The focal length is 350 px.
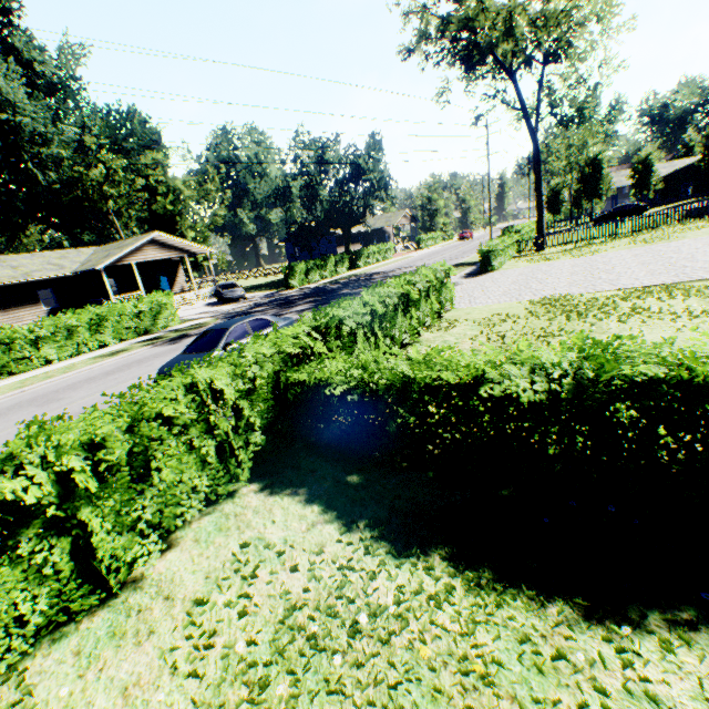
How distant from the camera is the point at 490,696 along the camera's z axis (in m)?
2.79

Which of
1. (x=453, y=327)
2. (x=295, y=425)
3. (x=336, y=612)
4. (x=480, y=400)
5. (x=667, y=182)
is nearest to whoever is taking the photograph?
(x=336, y=612)

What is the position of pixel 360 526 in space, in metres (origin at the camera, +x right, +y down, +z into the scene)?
(0.08, 2.26, 4.65)

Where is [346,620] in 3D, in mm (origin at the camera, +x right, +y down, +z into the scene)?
(-83, 2654, 3531)

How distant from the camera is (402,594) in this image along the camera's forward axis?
12.1ft

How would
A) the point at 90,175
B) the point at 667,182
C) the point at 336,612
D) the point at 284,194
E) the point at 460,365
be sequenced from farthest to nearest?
1. the point at 667,182
2. the point at 90,175
3. the point at 284,194
4. the point at 460,365
5. the point at 336,612

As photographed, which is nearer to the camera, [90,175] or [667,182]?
[90,175]

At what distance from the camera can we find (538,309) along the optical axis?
11312mm

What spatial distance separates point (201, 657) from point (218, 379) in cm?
322

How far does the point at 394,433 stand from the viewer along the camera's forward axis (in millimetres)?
5504

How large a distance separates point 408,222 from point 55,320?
186 feet

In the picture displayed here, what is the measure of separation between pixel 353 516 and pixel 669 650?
3221 millimetres

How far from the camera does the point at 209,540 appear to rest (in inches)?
191

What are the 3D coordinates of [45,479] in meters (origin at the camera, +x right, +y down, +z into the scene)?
(-3.02, 1.22, 3.47)

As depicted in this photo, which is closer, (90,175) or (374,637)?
(374,637)

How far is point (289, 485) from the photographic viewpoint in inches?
224

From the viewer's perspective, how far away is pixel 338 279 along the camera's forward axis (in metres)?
33.2

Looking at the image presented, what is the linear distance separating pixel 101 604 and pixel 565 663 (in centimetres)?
487

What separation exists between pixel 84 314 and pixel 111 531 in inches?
749

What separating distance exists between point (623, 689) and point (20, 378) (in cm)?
2085

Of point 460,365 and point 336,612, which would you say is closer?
point 336,612

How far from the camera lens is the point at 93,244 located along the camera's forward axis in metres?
64.9

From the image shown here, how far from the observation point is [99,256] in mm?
31016
